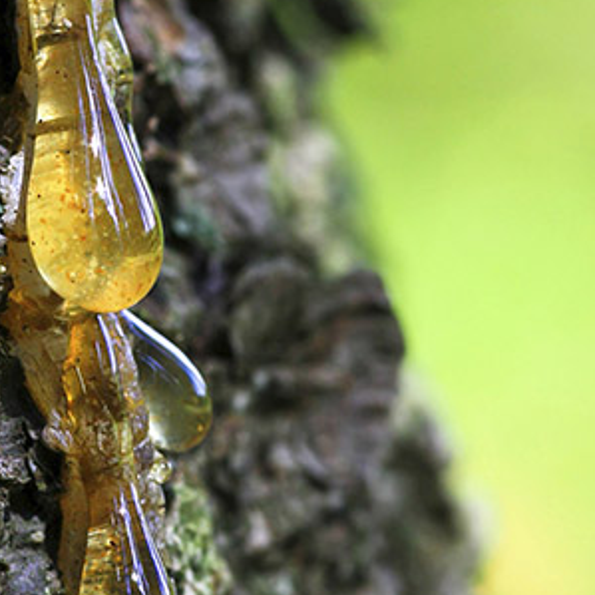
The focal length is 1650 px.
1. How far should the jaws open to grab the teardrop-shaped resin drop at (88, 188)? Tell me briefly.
For the teardrop-shaped resin drop at (88, 188), the width is 0.3 inches.
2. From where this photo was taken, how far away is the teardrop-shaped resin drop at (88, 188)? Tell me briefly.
In camera coordinates, the teardrop-shaped resin drop at (88, 188) has a depth of 4.8 inches.
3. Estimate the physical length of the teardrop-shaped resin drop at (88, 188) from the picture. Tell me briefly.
The span of the teardrop-shaped resin drop at (88, 188) along its longest direction is 0.8 inches.
